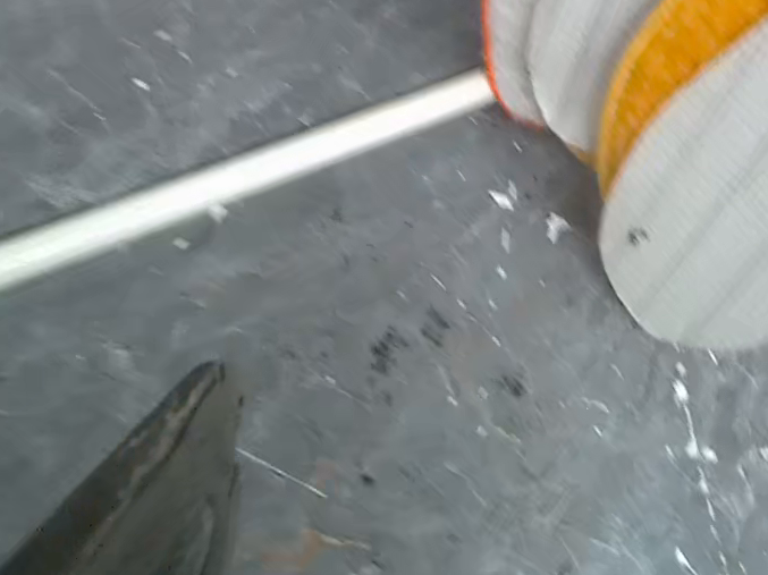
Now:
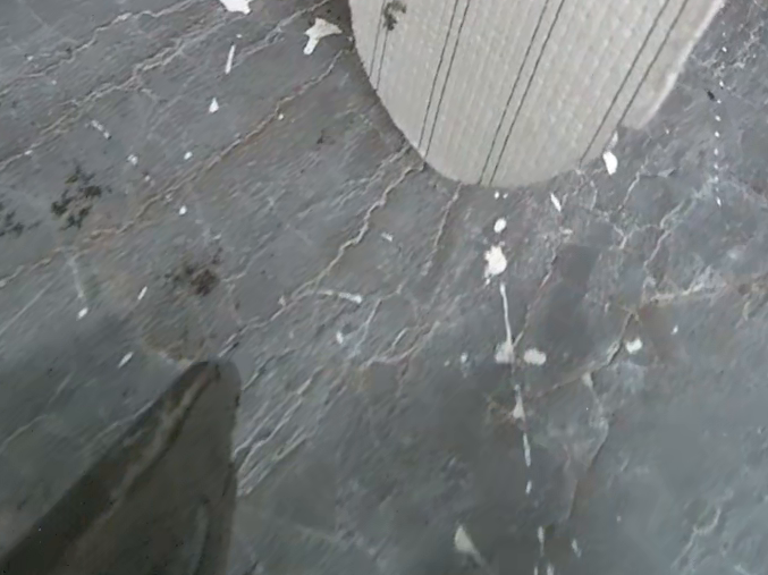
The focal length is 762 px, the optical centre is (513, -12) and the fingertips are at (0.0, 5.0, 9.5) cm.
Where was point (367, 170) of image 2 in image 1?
[598, 324]
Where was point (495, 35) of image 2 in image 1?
[721, 252]
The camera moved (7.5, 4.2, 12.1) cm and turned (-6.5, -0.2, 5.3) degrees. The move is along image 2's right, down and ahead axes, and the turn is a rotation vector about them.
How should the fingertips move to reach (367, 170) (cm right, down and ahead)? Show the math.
Match in image 1: (598, 324)
Lens distortion: small
Without the rotation = (598, 324) rotated by (6.5, 0.2, -5.3) degrees = (623, 217)
Parallax in x = 623 - 367 = 256 px
Pixels from centre = 623 - 513 = 110 px
Depth = (focal length × move right - pixels from centre × move ahead) / parallax = (762 × 7.5 - 110 × 12.1) / 256 = (5715 - 1331) / 256 = 4384 / 256 = 17.1 cm
Right of the camera ≈ -3.3 cm
Down from the camera ≈ 3.8 cm
From the fingertips = (right, down, depth) - fingertips = (-3.3, 3.8, 17.1) - (0.0, 5.0, 9.5) = (-3.3, -1.2, 7.6) cm
Between the fingers? no
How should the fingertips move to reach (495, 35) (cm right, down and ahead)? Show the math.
Match in image 1: (721, 252)
Lens distortion: small
Without the rotation = (721, 252) rotated by (6.5, 0.2, -5.3) degrees = (736, 139)
Parallax in x = 736 - 495 = 241 px
Pixels from centre = 736 - 513 = 223 px
Depth = (focal length × move right - pixels from centre × move ahead) / parallax = (762 × 7.5 - 223 × 12.1) / 241 = (5715 - 2698.3) / 241 = 3016.7 / 241 = 12.5 cm
Right of the camera = (x - centre x) × depth / focal length = (495 - 513) × 12.5 / 762 = -0.3 cm
Down from the camera = (y - centre y) × depth / focal length = (35 - (-12)) × 12.5 / 762 = 0.8 cm
From the fingertips = (right, down, depth) - fingertips = (-0.3, 0.8, 12.5) - (0.0, 5.0, 9.5) = (-0.3, -4.2, 3.0) cm
Between the fingers? no
